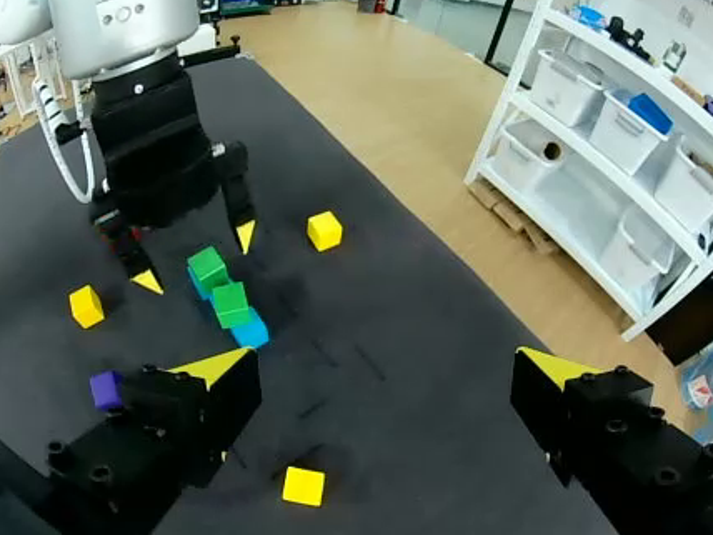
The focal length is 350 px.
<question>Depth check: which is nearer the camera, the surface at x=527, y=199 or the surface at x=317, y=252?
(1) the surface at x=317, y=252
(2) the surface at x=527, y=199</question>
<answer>1</answer>
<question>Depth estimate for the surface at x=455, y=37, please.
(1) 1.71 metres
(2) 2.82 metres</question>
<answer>2</answer>
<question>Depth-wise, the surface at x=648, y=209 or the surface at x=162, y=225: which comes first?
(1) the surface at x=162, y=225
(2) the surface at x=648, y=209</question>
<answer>1</answer>
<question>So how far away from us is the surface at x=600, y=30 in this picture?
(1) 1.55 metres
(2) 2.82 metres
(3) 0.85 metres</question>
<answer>3</answer>
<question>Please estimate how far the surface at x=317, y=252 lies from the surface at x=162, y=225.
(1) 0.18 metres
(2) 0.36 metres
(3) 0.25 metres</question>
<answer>3</answer>
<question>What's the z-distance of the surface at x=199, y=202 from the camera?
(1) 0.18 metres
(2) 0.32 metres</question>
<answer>1</answer>
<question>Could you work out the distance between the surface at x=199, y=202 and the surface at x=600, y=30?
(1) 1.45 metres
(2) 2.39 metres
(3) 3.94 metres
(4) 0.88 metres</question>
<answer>1</answer>
